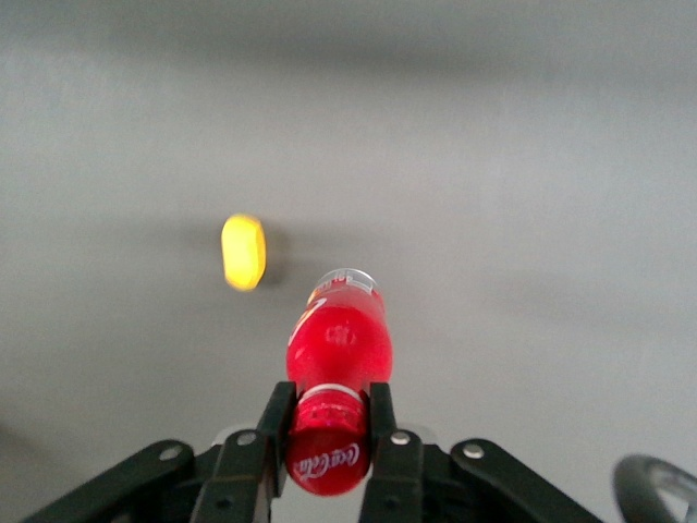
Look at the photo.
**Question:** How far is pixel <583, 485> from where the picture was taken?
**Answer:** 57.3 centimetres.

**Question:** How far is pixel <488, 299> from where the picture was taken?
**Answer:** 50.6 centimetres.

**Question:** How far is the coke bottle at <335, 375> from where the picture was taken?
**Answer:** 15.2 centimetres.

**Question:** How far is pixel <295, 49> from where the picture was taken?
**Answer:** 44.0 centimetres.

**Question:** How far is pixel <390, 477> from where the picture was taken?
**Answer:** 8.8 centimetres.

